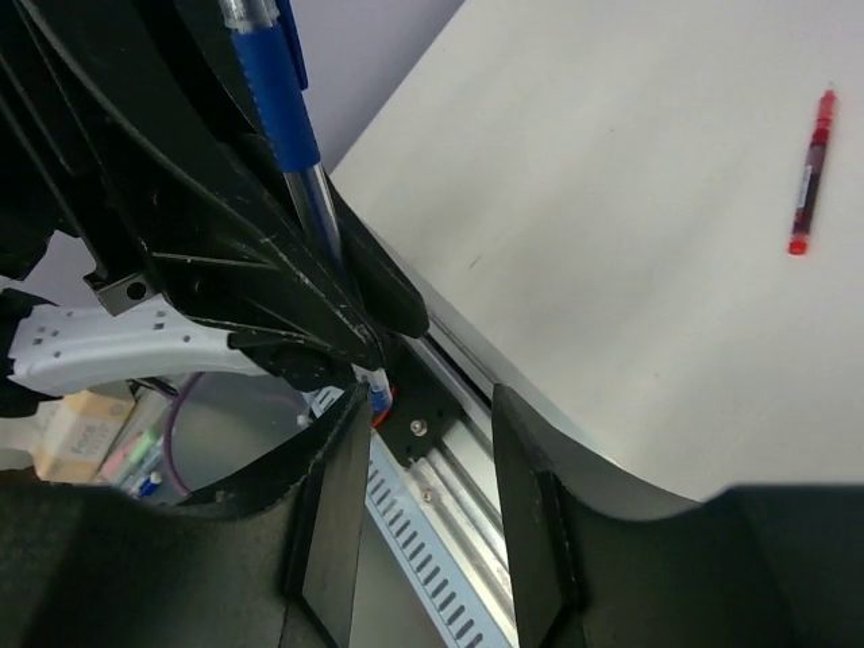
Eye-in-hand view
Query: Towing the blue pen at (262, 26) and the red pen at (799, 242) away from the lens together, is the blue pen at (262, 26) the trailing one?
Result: yes
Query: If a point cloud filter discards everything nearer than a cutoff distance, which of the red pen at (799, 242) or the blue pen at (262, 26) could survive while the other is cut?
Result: the red pen
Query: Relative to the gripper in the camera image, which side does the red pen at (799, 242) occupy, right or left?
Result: right
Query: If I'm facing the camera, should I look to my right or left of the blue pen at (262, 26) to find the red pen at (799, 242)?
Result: left
